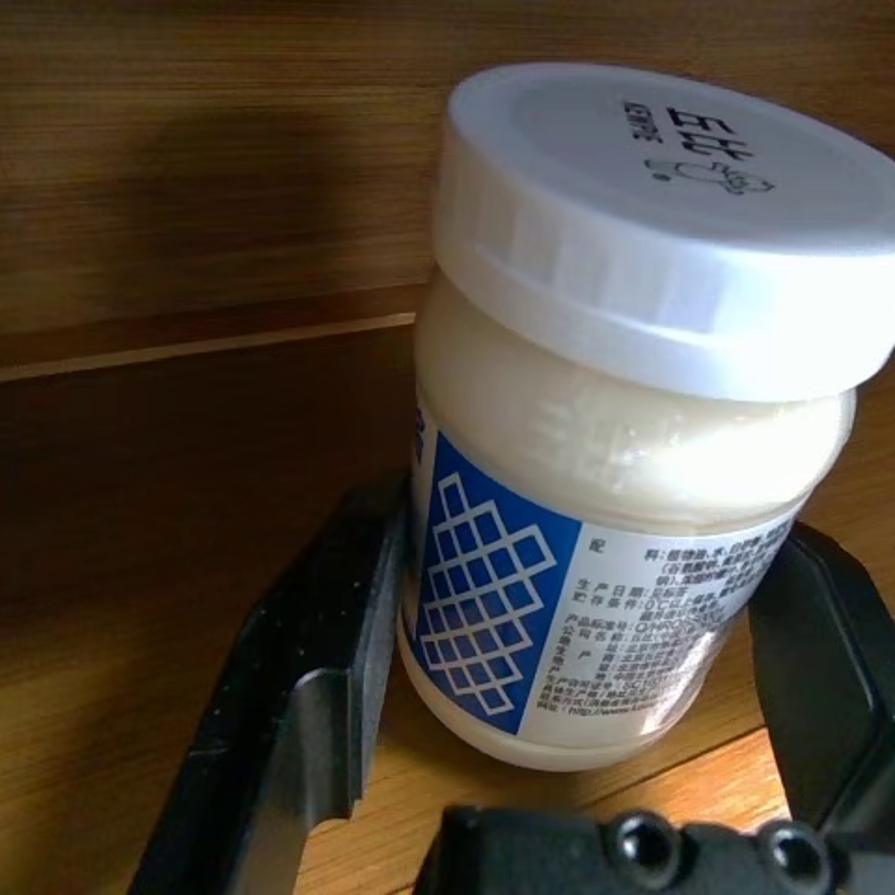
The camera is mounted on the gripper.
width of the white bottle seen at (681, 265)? 46 mm.
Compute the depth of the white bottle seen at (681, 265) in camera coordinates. 58 mm.
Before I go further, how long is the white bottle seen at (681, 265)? 94 mm.
